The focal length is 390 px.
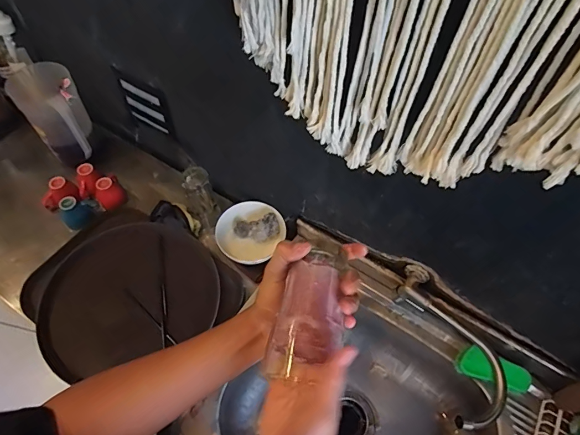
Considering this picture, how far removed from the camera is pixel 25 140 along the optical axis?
104.8cm

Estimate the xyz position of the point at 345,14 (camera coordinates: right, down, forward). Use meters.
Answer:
(0.053, -0.195, 0.373)

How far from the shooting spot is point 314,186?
729 mm

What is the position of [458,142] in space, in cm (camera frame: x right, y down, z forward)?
(17.5, -7.8, 40.3)

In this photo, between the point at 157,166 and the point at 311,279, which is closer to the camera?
the point at 311,279

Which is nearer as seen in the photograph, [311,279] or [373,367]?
[311,279]

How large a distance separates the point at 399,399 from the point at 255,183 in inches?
22.16

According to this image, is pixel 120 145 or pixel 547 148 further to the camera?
pixel 120 145

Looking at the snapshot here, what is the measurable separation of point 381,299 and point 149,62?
2.185ft

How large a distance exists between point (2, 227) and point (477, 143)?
96.5cm

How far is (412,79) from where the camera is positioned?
39.4 centimetres

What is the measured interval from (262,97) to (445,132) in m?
0.611

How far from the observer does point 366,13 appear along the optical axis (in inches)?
14.39

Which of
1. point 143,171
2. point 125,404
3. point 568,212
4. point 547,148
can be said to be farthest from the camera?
point 143,171

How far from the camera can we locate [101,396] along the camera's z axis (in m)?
0.376

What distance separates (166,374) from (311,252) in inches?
7.66

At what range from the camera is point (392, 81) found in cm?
40.4

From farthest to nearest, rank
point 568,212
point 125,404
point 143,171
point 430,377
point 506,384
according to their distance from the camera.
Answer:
point 143,171 > point 430,377 > point 506,384 > point 568,212 > point 125,404

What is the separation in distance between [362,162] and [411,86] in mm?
127

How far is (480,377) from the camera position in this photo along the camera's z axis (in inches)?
27.53

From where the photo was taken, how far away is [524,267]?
22.21 inches

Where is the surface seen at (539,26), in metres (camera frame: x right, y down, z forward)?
(0.192, -0.146, 0.297)

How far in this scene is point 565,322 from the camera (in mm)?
598
